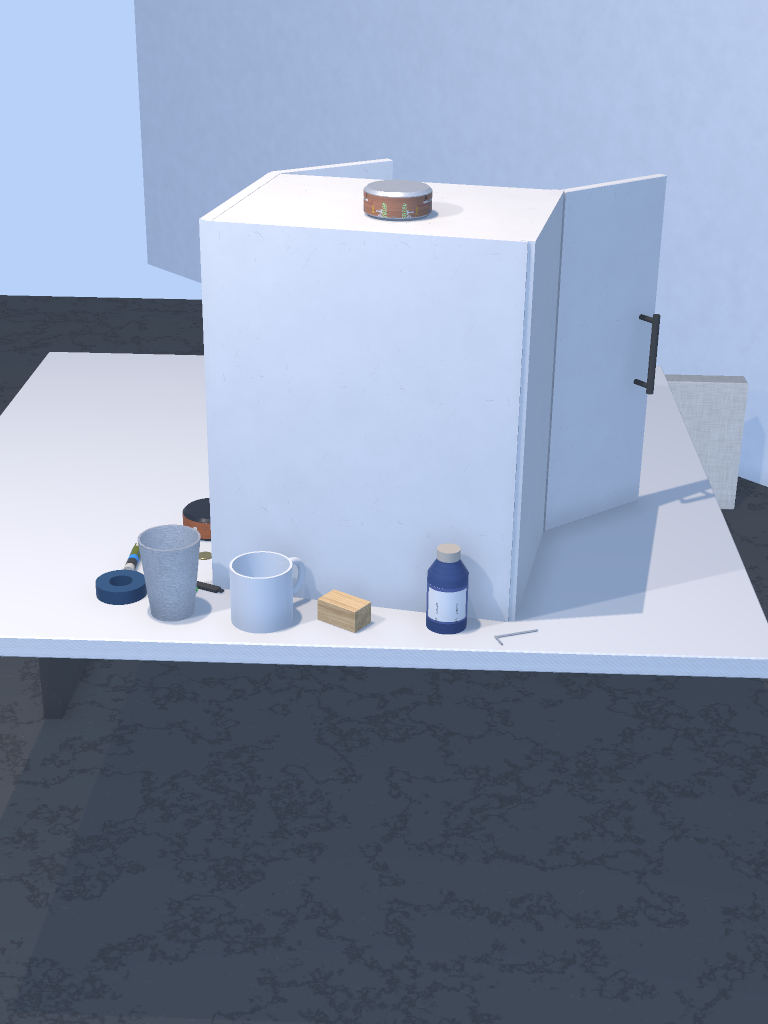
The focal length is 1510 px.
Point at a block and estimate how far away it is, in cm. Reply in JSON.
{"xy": [344, 611], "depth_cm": 192.5}
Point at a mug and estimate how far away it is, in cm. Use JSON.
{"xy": [263, 591], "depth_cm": 189.9}
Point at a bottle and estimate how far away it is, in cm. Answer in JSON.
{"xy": [447, 592], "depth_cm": 190.3}
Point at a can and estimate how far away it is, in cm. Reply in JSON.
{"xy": [397, 200], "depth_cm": 182.8}
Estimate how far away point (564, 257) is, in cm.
205.1
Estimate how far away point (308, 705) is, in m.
3.484
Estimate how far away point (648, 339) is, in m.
2.214
